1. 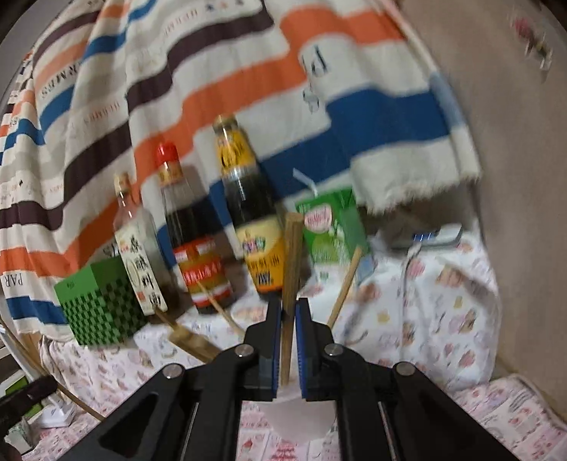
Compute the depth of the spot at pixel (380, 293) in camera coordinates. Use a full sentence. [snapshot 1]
The picture puts the spot at pixel (380, 293) at a depth of 241 millimeters.

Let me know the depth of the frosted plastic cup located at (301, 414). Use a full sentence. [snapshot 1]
From the lens, the frosted plastic cup located at (301, 414) is about 174 millimeters away.

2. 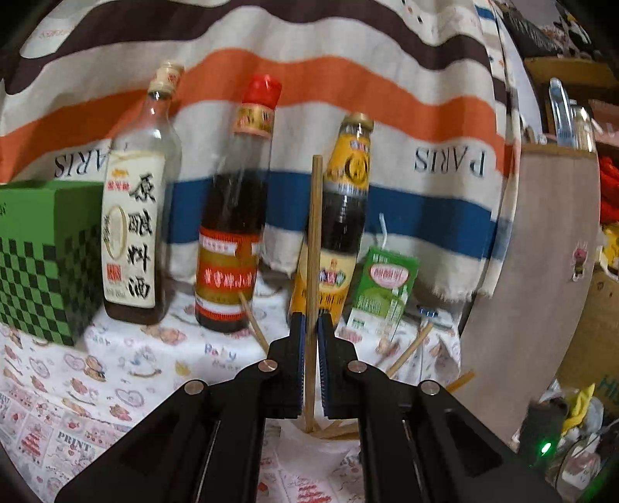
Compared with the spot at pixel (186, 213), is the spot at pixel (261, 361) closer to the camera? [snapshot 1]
Yes.

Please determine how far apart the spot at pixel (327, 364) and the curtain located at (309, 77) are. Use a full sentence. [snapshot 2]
The real-world distance between the spot at pixel (327, 364) and the curtain located at (309, 77) is approximately 262 millimeters.

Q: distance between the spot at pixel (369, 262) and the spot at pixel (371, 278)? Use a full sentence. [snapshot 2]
The distance from the spot at pixel (369, 262) to the spot at pixel (371, 278) is 19 millimeters.

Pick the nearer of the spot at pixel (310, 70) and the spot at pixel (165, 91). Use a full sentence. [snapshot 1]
Between the spot at pixel (165, 91) and the spot at pixel (310, 70), the nearer to the camera turns out to be the spot at pixel (310, 70).

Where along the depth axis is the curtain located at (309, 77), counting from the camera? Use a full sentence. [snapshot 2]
The range from the camera to the curtain located at (309, 77) is 202 millimeters.

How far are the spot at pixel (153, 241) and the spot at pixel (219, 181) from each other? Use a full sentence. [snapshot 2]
The vector from the spot at pixel (153, 241) to the spot at pixel (219, 181) has a length of 79 millimeters.

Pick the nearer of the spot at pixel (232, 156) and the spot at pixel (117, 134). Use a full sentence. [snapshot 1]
Depth-wise, of the spot at pixel (232, 156) and the spot at pixel (117, 134), the nearer is the spot at pixel (232, 156).

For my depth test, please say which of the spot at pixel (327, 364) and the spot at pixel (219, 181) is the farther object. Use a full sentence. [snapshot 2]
Checking the spot at pixel (327, 364) against the spot at pixel (219, 181), the farther from the camera turns out to be the spot at pixel (219, 181).

